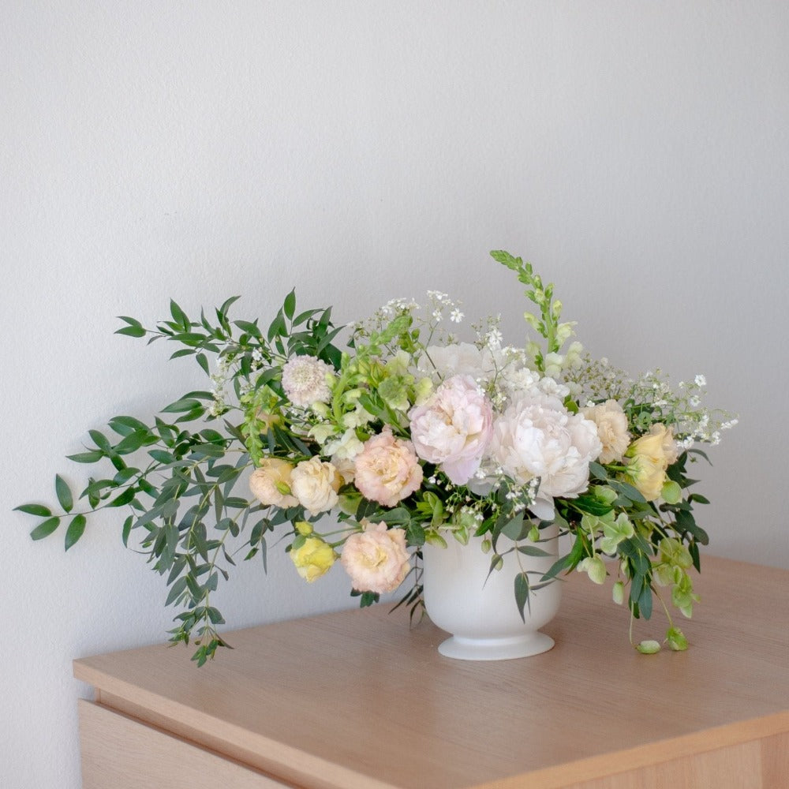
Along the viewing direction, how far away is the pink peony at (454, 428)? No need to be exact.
1.5 m

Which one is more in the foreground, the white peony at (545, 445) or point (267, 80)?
the white peony at (545, 445)

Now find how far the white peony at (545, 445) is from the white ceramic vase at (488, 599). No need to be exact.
0.2 m

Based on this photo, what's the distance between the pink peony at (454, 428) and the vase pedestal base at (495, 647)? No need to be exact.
0.3 m

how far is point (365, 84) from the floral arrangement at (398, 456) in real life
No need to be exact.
0.6 m

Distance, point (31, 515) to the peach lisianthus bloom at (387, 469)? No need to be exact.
0.4 m

